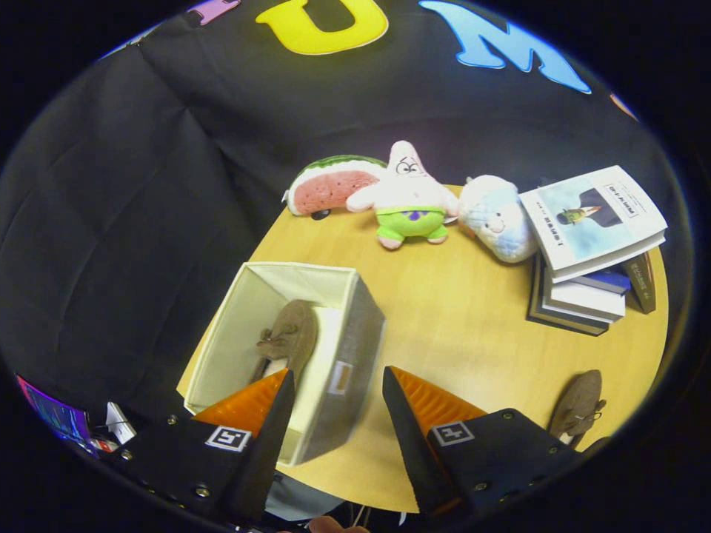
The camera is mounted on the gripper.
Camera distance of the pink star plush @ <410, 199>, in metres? 0.399 m
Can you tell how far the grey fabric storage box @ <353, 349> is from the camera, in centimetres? 25.7 cm
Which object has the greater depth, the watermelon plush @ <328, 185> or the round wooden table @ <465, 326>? the watermelon plush
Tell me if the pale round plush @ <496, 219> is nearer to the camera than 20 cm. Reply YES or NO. NO
